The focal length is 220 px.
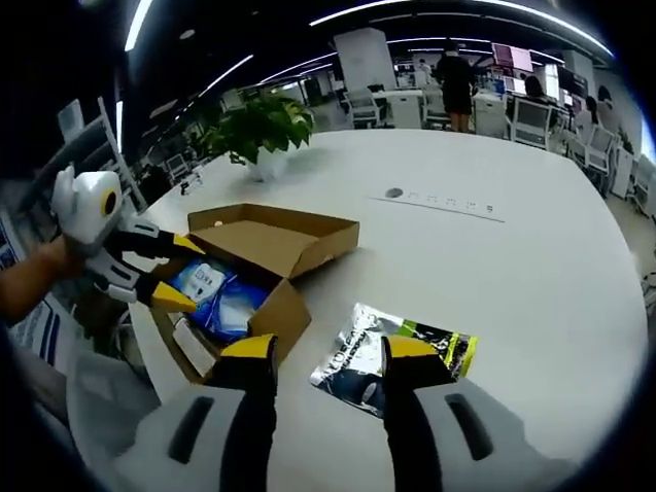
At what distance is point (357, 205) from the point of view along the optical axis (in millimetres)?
452

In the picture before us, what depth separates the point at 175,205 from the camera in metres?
0.916

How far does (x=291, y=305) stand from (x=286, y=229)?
0.217 metres

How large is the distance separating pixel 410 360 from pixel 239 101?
6.910 m

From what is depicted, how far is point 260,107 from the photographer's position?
532mm

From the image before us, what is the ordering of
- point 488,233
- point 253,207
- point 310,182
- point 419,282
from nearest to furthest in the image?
point 419,282 → point 488,233 → point 253,207 → point 310,182

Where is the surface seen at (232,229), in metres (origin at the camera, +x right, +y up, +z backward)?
(-0.194, 0.034, -0.410)

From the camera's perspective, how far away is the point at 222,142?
1.891 feet

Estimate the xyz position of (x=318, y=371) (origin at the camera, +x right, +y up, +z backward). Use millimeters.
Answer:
(-11, -145, -221)

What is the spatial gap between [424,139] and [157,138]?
6.920m

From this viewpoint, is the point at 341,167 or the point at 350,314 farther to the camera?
the point at 341,167

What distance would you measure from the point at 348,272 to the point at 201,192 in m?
0.906

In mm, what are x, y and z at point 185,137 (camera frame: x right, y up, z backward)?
(-4224, 3205, -4827)

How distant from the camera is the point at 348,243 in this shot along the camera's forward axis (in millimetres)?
311

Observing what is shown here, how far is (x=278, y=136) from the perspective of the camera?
58.9 centimetres

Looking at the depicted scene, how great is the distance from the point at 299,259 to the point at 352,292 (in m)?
0.112

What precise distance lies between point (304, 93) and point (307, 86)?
0.201m

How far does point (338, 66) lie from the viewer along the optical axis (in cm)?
406.6

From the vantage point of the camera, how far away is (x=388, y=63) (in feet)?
12.001

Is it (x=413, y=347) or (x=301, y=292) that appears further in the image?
(x=301, y=292)

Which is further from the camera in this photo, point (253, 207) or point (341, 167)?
point (341, 167)

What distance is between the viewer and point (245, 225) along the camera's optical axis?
0.436 m

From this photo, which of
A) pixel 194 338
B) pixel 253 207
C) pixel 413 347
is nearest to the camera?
pixel 413 347
